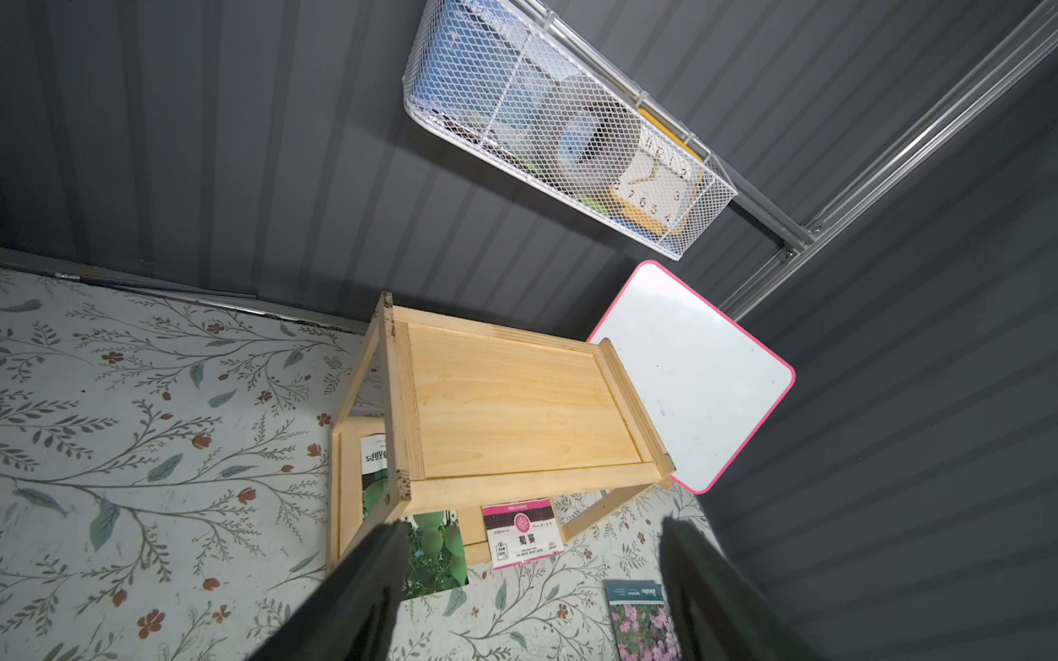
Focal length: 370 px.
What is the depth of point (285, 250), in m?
0.51
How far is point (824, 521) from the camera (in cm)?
65.0
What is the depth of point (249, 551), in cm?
35.6
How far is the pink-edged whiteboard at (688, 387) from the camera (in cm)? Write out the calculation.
True size ≈ 34.2 cm
Opposite edges: (602, 318), (750, 437)
Size in the image = √((750 − 602)² + (437 − 318)²) = 190 px
Distance = focal length × true size ÷ size in the image = 370 × 34.2 ÷ 190 = 66.6 cm
